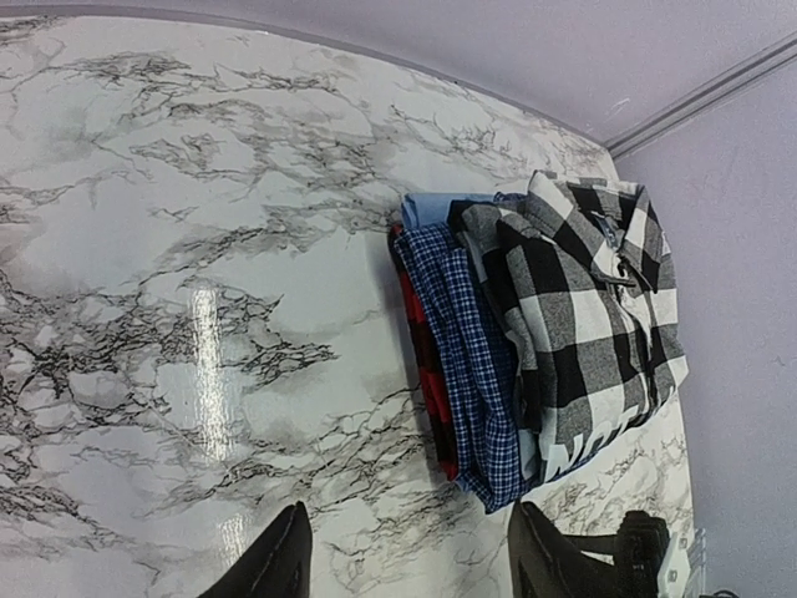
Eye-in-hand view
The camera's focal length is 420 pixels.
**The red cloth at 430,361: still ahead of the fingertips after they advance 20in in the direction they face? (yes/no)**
No.

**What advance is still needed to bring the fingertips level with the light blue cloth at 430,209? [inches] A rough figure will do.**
Approximately 11in.

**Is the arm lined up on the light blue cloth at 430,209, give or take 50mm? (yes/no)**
Yes.

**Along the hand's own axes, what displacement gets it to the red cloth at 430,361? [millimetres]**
Go 16mm right, 79mm down and 203mm forward.

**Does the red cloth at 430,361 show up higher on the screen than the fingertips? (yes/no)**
Yes.

